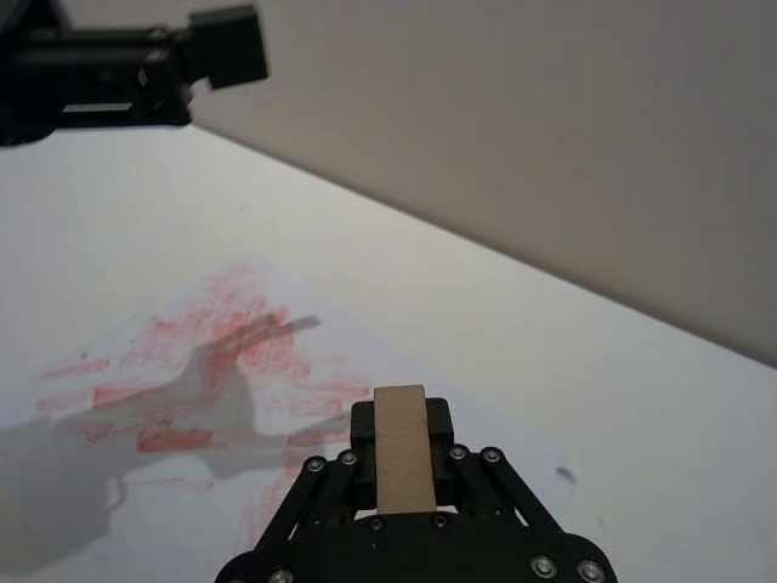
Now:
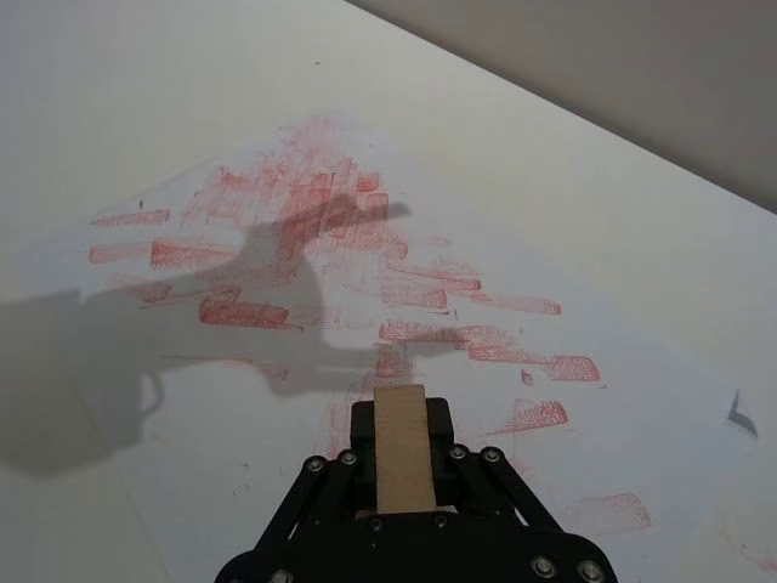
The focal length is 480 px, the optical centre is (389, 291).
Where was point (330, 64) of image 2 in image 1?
[244, 221]
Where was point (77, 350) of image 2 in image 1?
[24, 493]
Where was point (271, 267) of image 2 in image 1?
[198, 397]
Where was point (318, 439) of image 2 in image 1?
[240, 537]
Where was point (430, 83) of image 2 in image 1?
[324, 229]
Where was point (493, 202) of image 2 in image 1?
[375, 322]
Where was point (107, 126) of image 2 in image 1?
[52, 290]
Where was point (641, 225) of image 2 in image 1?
[487, 327]
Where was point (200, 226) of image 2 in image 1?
[137, 368]
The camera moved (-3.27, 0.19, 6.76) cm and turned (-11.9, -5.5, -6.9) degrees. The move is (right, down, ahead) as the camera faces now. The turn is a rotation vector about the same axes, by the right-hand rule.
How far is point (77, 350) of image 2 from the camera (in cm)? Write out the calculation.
In image 1: (24, 493)
Lens distortion: small
With the camera's turn undone = (24, 493) rotated by (11.9, 5.5, 6.9) degrees = (95, 338)
Shift in x = 95 - 77 = 18 px
Pixels from centre = 95 - 389 = -294 px
Depth = (focal length × move right - pixels from centre × move ahead) / shift = (480 × (-3.27) - (-294) × 6.76) / 18 = (-1569.6 - (-1987.44)) / 18 = 417.84 / 18 = 23.2 cm
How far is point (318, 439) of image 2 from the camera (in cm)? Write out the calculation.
In image 1: (240, 537)
Lens distortion: small
With the camera's turn undone = (240, 537) rotated by (11.9, 5.5, 6.9) degrees = (278, 403)
Shift in x = 278 - 318 = -40 px
Pixels from centre = 278 - 389 = -111 px
Depth = (focal length × move right - pixels from centre × move ahead) / shift = (480 × (-3.27) - (-111) × 6.76) / (-40) = (-1569.6 - (-750.36)) / (-40) = -819.24 / (-40) = 20.5 cm
